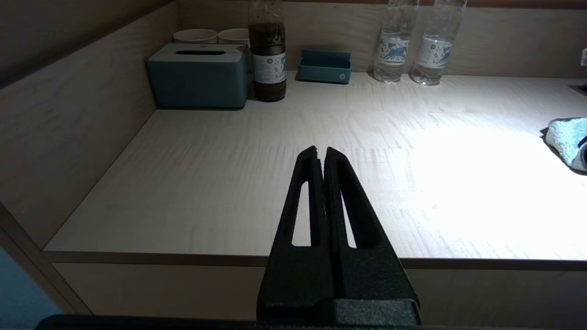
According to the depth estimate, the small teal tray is 68.3 cm from the camera.
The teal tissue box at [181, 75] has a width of 16.8 cm.
